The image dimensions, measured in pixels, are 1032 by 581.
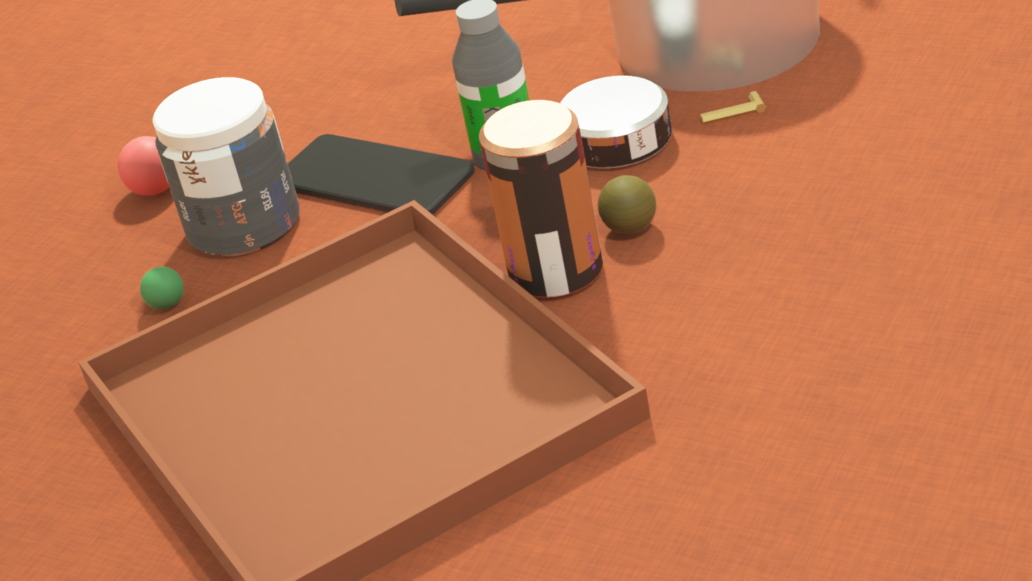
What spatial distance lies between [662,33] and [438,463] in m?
0.45

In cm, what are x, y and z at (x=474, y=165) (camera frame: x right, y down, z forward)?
(-3.2, -9.5, 141.5)

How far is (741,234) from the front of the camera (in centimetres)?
128.3

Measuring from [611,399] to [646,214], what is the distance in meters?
0.18

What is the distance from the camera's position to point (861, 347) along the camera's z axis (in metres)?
1.16

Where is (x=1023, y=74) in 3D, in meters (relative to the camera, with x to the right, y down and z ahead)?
(0.379, -0.161, 1.386)

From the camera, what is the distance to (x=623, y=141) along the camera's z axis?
4.455 feet

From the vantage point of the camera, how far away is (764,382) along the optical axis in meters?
1.15

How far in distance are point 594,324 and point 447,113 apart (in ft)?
1.06

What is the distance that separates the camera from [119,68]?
1.65 m

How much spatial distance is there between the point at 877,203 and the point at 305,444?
430 mm

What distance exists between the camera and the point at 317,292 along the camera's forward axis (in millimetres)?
1308

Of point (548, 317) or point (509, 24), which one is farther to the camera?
point (509, 24)

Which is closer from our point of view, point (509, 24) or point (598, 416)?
point (598, 416)

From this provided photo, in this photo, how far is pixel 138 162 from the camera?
4.688 ft

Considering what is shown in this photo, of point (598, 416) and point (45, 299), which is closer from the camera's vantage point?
point (598, 416)

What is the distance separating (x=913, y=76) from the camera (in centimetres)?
141.1
